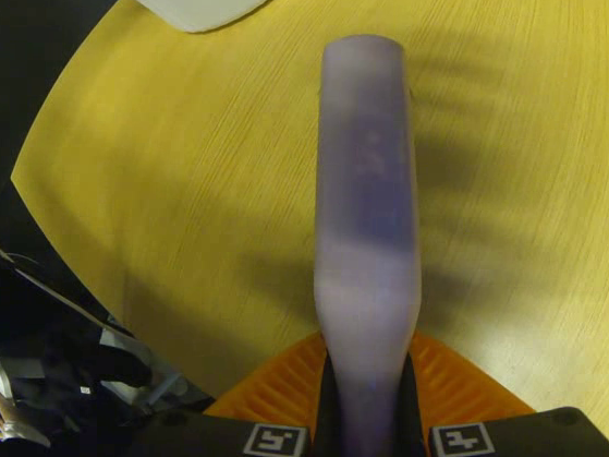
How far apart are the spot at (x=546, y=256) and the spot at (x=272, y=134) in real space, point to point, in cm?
About 18.8 centimetres apart.
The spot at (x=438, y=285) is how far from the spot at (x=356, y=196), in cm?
Around 9.9 centimetres.
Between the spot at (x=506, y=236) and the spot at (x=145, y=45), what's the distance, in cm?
38.7 centimetres or so.
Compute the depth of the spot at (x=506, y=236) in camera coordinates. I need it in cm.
16.4 centimetres.
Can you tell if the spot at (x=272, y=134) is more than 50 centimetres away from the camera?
Nope
